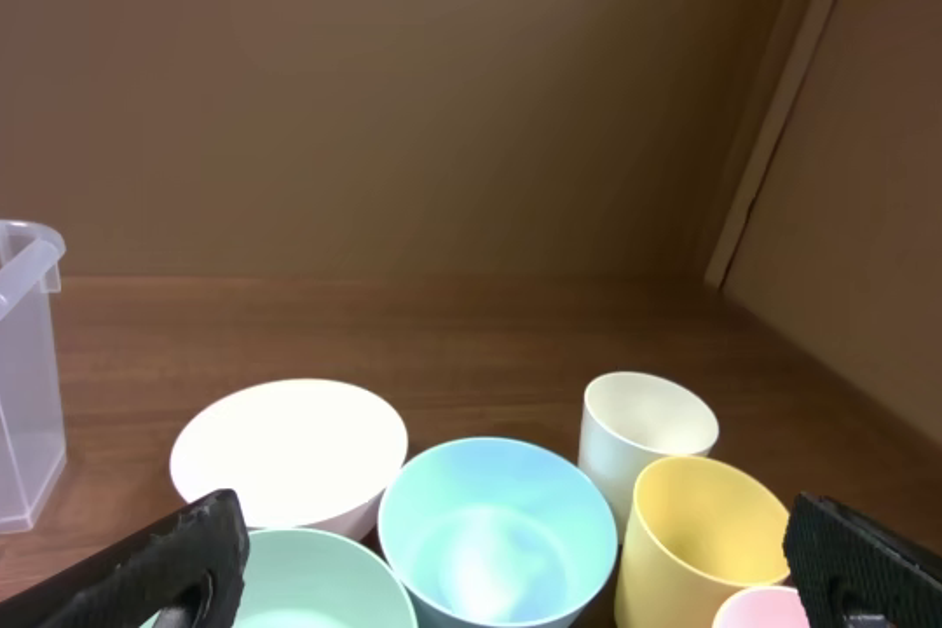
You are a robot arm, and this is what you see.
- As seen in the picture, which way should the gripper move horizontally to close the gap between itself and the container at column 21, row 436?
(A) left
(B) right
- A
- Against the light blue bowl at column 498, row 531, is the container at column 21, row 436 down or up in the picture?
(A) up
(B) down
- A
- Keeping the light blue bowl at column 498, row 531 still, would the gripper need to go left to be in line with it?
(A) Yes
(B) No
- A
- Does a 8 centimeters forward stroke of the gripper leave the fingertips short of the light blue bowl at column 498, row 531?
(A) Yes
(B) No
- A
